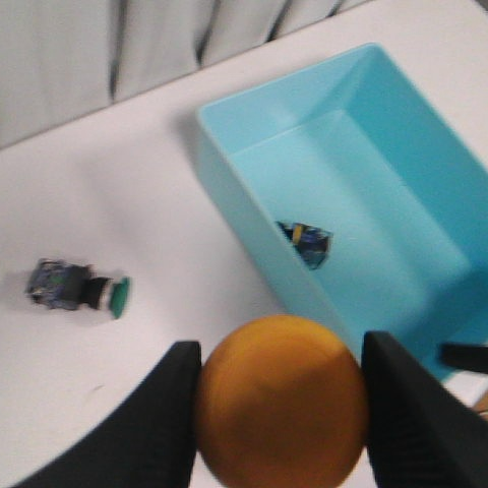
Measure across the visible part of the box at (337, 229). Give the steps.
Actual span: about 25.1 cm
Edge pixels: (272, 286), (452, 132)
Span in pixels = sqrt((452 - 272)^2 + (286 - 132)^2) = 237 px
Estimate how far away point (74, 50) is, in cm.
42.1
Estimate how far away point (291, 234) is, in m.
0.50
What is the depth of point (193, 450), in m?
0.10
